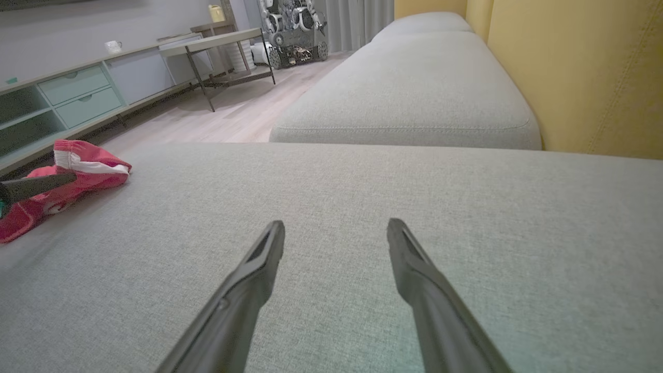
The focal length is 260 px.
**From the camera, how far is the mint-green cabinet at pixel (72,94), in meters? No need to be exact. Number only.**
1.58

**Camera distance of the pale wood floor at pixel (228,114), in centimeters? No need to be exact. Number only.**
187

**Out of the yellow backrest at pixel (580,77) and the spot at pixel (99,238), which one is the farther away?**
yellow backrest at pixel (580,77)

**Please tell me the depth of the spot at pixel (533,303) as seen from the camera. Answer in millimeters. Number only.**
145

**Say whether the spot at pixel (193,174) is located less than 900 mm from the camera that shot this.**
Yes.

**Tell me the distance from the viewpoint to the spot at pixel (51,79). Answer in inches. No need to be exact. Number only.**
58

